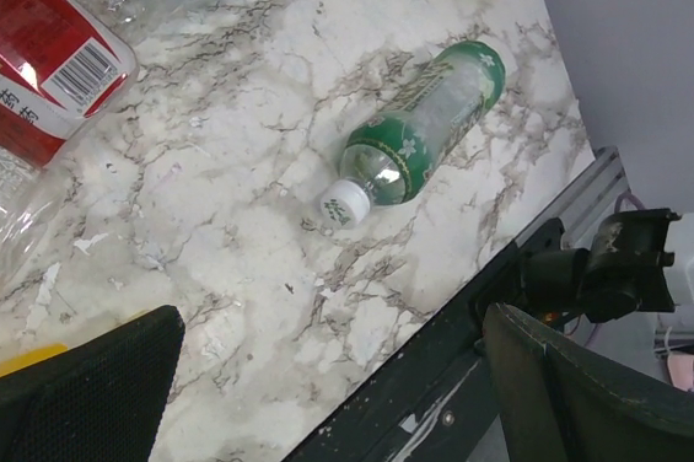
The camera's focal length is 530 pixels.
Q: Cutting the photo along a vertical line between the green bottle seen at <401, 144> and the marble, which half, left or right, would the green bottle seen at <401, 144> end up in?
A: Right
Q: If the marble and the green bottle seen at <401, 144> were packed into a tray keeping their left-to-right order from the photo, which end would the green bottle seen at <401, 144> go in, left or right?
A: Right
Q: When handing tools across in bottom-to-top image order, which of the green bottle seen at <401, 144> or the marble passes over last?
A: The green bottle
